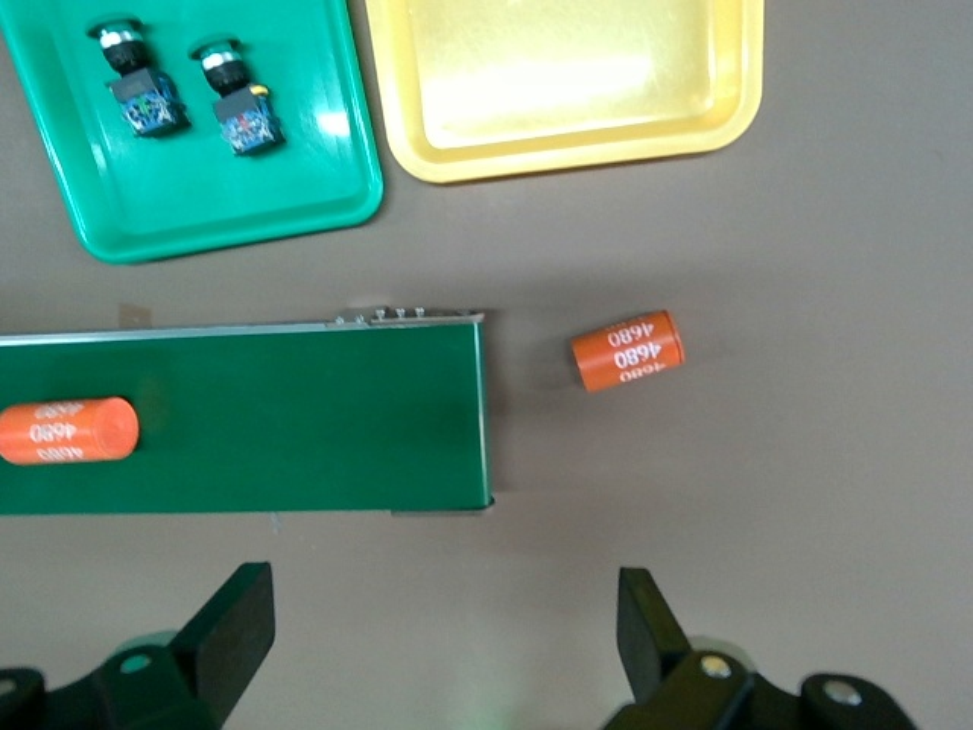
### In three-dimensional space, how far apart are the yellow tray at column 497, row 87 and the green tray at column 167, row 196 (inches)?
about 11.0 inches

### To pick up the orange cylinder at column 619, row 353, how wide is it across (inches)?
about 1.8 inches

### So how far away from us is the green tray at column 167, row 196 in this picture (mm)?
about 475 millimeters

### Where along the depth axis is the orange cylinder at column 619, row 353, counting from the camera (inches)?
about 17.8 inches

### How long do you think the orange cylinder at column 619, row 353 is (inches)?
about 3.1 inches

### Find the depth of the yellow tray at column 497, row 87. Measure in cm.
about 43.4 centimeters

